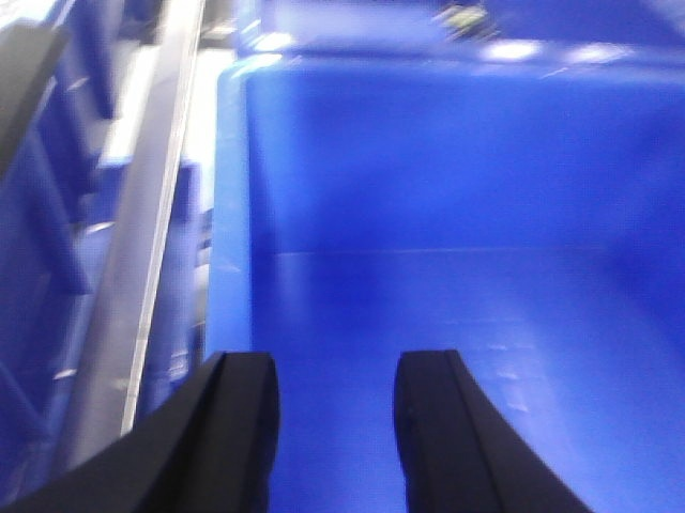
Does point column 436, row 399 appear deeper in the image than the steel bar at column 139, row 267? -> No
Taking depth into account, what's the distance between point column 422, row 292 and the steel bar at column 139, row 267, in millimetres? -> About 222 millimetres
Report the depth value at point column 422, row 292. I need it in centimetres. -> About 42.7 centimetres
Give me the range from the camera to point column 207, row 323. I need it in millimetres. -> About 205 millimetres
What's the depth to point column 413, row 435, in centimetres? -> About 9.0 centimetres
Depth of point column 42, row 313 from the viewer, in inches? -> About 12.5 inches
